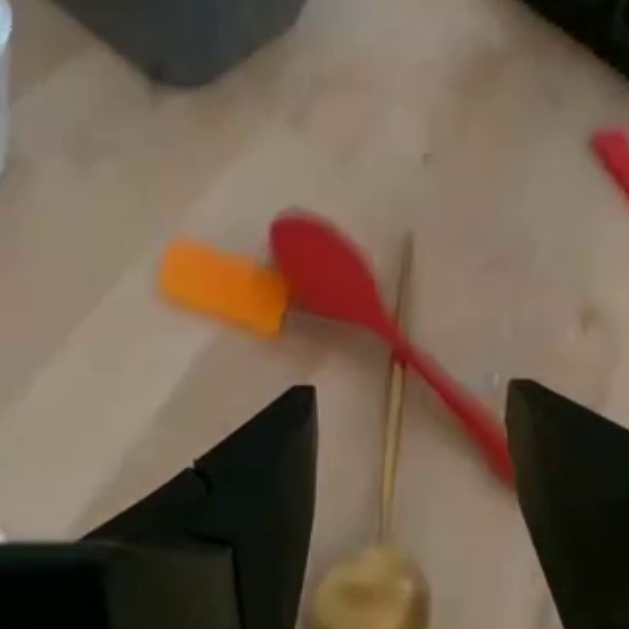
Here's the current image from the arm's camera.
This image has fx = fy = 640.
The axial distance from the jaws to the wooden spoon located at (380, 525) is 12 centimetres.
